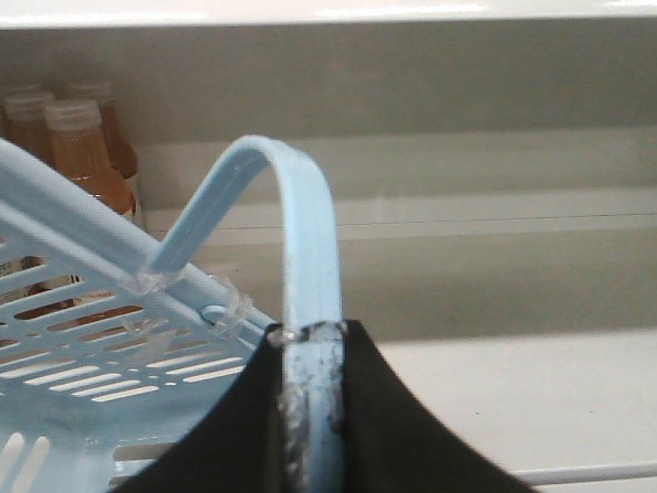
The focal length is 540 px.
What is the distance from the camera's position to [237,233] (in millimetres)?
627

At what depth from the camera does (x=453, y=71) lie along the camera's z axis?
1.875ft

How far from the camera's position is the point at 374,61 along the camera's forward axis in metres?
0.550

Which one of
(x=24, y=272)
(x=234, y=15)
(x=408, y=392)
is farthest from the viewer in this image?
(x=234, y=15)

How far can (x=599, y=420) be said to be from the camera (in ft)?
1.303

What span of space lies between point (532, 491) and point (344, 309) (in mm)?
446

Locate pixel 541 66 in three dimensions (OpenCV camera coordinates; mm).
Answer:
(227, -192, 581)

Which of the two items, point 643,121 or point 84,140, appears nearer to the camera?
point 84,140

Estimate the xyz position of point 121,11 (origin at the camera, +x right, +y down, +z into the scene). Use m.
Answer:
(-0.088, -0.101, 0.228)

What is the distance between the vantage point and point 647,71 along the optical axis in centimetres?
59.0

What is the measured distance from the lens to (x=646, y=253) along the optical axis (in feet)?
2.095

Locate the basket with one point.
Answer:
(42,298)

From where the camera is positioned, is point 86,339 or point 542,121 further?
point 542,121

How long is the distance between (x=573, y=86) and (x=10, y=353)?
579 mm

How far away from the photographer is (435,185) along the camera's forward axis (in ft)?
2.100

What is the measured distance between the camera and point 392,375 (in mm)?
98

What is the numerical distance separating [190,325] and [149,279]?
0.031 m

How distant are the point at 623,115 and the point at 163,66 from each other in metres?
0.497
